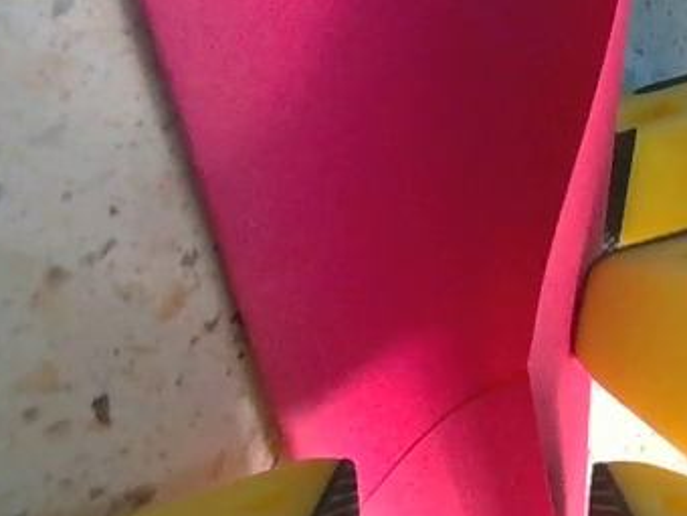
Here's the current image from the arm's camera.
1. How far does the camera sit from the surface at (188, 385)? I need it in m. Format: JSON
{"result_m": 0.090}
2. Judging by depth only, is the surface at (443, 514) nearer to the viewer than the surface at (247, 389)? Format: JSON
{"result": false}
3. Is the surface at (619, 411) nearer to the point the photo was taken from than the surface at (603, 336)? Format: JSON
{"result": false}
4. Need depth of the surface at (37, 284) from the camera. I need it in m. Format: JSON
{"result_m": 0.075}
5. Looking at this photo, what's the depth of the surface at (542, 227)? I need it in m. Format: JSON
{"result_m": 0.111}
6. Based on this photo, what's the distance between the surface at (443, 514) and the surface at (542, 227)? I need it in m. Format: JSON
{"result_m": 0.045}
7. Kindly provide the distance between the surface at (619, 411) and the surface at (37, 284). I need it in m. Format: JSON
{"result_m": 0.153}
